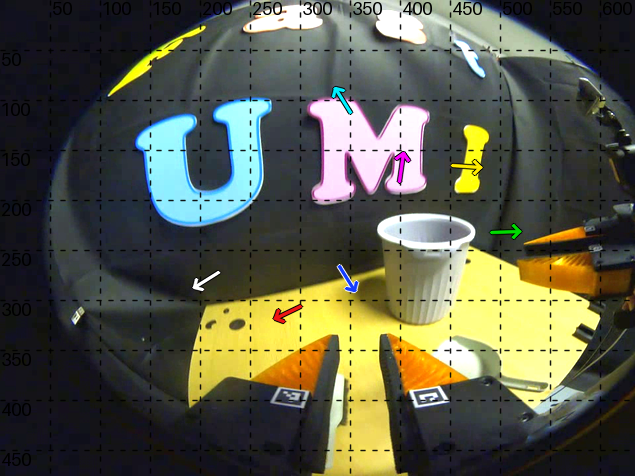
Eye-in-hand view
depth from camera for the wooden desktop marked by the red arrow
~510 mm
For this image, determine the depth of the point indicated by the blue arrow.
~571 mm
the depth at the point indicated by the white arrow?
~452 mm
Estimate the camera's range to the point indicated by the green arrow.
~570 mm
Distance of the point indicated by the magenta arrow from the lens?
~431 mm
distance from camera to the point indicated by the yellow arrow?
~507 mm
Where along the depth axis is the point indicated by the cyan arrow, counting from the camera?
~329 mm
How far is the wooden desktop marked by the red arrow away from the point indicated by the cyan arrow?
~623 mm
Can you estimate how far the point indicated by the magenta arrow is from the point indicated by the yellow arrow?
~339 mm
